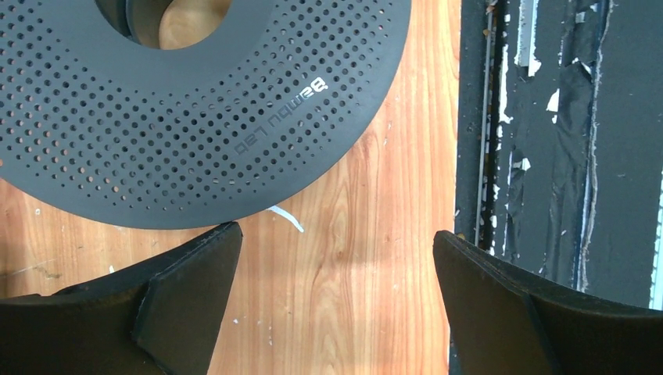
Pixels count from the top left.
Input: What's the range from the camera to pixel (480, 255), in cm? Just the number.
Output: 11.0
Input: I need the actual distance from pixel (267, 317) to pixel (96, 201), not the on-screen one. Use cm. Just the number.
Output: 12.1
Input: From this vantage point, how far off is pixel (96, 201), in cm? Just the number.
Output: 13.3
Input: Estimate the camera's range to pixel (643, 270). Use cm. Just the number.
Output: 23.1
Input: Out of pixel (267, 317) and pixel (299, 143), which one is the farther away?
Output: pixel (267, 317)
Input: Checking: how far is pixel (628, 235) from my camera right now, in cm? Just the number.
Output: 22.7
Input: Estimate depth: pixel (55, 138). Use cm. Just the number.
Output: 12.9
